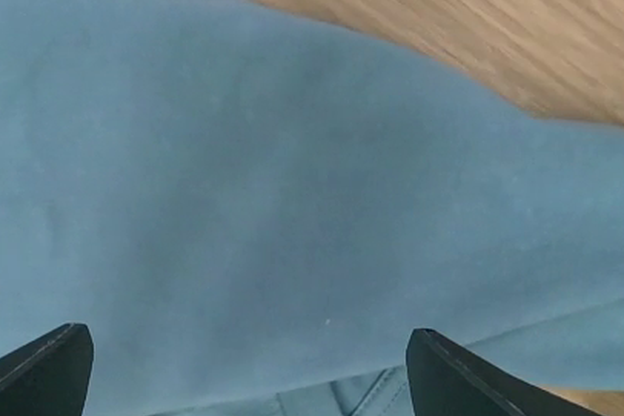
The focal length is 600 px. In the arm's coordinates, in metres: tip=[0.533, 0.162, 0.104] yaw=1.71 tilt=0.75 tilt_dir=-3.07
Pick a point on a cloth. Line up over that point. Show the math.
Cloth: pixel (33, 129)
Going straight down, the gripper lands at: (235, 287)
Gap right in the picture ≈ -0.073 m
Gap up in the picture ≈ 0.058 m
Picture right, in the arm's axes = (cos(yaw), sin(yaw)) = (cos(1.71), sin(1.71)) = (-0.139, 0.990)
Picture up, in the arm's axes = (-sin(yaw), cos(yaw)) = (-0.990, -0.139)
Move = gap right × picture right + gap up × picture up = -0.073 × (-0.139, 0.990) + 0.058 × (-0.990, -0.139) = (-0.047, -0.080) m
New position = tip + move = (0.533, 0.162) + (-0.047, -0.080) = (0.486, 0.082) m
Length of the move = √((-0.047)² + (-0.080)²) = 0.093 m
Lined up before moving (within 0.02 m)? 0.093 ≥ 0.02, so no
